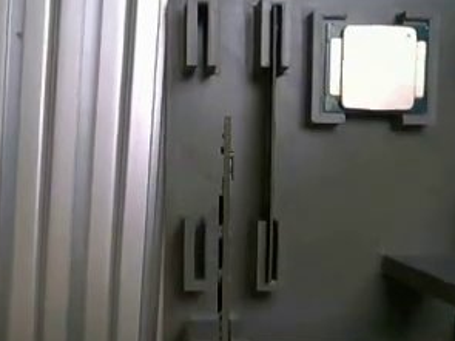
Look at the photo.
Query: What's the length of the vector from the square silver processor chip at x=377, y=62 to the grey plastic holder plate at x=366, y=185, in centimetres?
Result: Approx. 6.3 cm
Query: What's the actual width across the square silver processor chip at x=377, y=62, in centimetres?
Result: Approx. 4.9 cm
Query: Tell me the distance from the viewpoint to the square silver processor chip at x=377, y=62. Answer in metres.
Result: Approx. 0.304 m
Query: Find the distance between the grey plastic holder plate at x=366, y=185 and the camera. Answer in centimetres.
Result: Approx. 32.1 cm
